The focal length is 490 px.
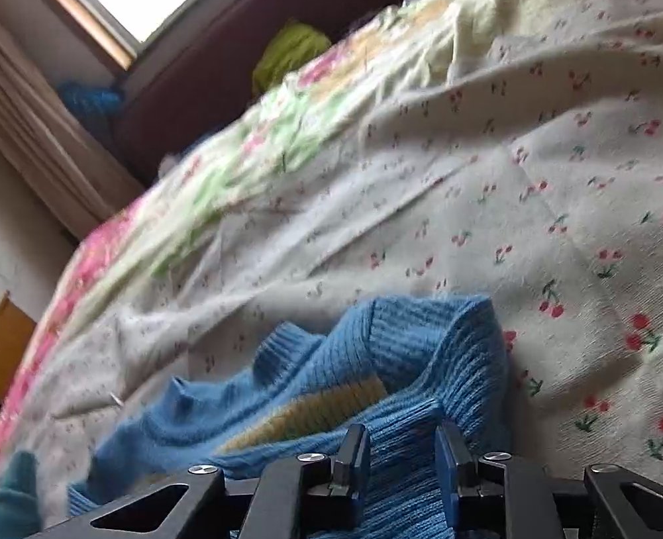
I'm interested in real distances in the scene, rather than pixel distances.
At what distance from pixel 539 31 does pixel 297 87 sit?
0.562 m

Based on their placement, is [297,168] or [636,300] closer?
[636,300]

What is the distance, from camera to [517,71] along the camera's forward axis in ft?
0.983

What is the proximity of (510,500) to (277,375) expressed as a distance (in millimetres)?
211

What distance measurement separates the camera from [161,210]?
969 millimetres

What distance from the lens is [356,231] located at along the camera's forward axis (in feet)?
1.129

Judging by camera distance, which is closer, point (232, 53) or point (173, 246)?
point (173, 246)

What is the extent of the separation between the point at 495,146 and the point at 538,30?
176 mm

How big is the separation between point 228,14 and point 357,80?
1.533 meters

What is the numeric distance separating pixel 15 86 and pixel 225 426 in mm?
2426

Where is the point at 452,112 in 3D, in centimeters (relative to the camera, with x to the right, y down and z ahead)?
(8.7, -11.9, 35.1)

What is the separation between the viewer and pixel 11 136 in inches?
79.51

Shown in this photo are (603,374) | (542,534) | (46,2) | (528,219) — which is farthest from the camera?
(46,2)

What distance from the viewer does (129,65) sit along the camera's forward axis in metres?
2.113

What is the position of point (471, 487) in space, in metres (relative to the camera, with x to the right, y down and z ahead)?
(0.027, 0.043, 0.089)

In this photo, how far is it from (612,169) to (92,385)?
0.537 metres

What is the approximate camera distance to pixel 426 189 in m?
0.314

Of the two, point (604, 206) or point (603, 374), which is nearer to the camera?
point (603, 374)

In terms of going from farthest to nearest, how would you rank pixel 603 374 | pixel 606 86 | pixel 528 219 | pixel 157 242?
pixel 157 242 > pixel 606 86 > pixel 528 219 > pixel 603 374

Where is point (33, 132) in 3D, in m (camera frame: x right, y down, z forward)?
(-1.448, -0.681, 2.005)

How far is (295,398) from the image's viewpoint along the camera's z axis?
0.221 meters

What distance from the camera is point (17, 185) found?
2178mm

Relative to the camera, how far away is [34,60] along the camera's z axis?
203.5 centimetres
